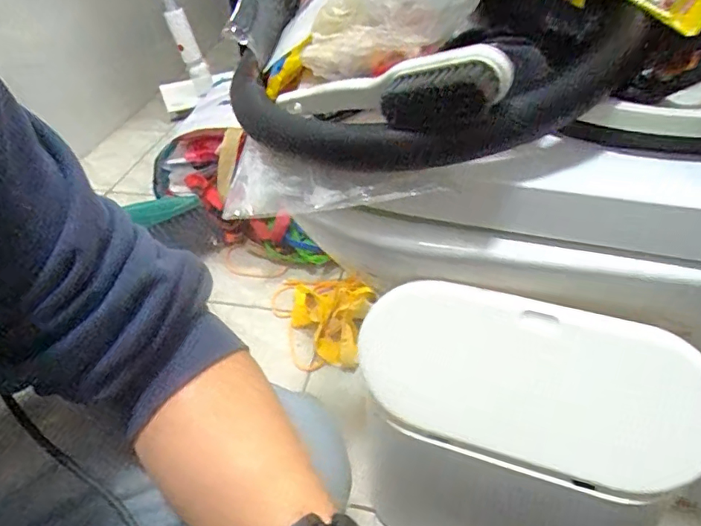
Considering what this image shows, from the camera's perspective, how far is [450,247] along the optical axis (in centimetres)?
41.8

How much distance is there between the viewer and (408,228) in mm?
426

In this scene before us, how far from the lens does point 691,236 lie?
0.357m

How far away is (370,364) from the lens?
0.458m

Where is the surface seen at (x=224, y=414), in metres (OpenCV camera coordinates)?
(-0.072, 0.086, 0.296)

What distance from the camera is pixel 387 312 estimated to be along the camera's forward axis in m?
0.446

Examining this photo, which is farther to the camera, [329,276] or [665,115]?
[329,276]

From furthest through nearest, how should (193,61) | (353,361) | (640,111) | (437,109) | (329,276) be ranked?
(193,61), (329,276), (353,361), (640,111), (437,109)

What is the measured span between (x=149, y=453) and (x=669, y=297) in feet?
1.208

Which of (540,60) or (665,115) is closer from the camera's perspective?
(665,115)

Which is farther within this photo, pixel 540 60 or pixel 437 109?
pixel 540 60

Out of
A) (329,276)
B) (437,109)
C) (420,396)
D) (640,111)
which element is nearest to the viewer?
(437,109)

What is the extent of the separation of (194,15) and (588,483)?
1413 mm

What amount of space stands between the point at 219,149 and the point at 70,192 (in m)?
0.752

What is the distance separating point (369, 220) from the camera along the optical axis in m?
0.427

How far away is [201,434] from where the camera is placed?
296 mm

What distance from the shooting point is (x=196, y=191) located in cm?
103.3

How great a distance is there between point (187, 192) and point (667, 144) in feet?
2.879

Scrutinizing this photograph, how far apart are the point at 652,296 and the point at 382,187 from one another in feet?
0.703

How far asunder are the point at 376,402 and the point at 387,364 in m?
0.036

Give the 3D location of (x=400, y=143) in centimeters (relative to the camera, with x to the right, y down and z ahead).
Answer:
(3.6, -8.5, 37.2)

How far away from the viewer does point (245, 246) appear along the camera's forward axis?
101.5 cm

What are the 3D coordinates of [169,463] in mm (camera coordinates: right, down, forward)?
(-105, 116, 302)
